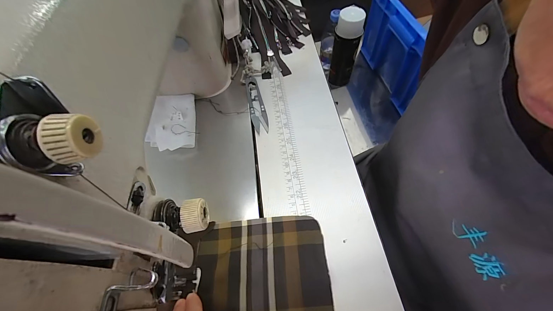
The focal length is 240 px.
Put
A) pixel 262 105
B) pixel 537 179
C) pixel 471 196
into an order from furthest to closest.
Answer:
1. pixel 262 105
2. pixel 471 196
3. pixel 537 179

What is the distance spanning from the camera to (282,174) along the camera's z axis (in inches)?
11.45

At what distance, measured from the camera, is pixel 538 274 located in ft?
0.476

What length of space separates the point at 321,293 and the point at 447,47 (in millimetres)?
265

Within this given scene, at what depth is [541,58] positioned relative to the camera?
0.067m

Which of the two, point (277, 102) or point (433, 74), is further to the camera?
point (277, 102)

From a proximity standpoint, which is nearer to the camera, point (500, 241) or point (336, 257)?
point (500, 241)

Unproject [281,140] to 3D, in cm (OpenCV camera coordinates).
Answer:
(0.7, -2.0, 31.7)

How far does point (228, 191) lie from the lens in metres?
0.344

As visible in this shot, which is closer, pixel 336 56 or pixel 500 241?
pixel 500 241

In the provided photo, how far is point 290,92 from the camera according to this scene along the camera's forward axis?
1.186ft

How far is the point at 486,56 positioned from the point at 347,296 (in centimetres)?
23.5

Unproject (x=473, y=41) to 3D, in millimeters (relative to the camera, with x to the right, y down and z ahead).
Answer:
(164, -95, 197)

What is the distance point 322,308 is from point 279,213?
99 millimetres

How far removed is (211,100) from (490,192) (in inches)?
13.17

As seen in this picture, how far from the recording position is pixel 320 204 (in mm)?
270

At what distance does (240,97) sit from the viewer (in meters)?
0.360

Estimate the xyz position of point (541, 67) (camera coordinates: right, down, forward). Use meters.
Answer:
(0.075, -0.025, 0.067)

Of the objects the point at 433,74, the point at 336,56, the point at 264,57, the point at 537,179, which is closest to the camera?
the point at 537,179

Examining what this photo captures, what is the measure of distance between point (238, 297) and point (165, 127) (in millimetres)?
229

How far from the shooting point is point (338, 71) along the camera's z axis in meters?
0.672

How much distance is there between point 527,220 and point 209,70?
363 millimetres

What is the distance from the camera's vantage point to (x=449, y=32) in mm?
225
